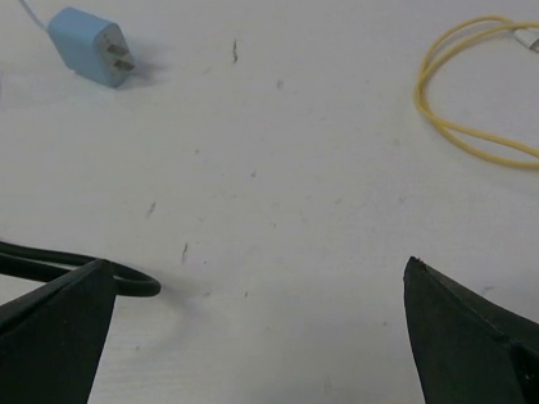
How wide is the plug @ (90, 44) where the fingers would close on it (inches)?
2.3 in
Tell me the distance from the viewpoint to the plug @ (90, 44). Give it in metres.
0.319 m
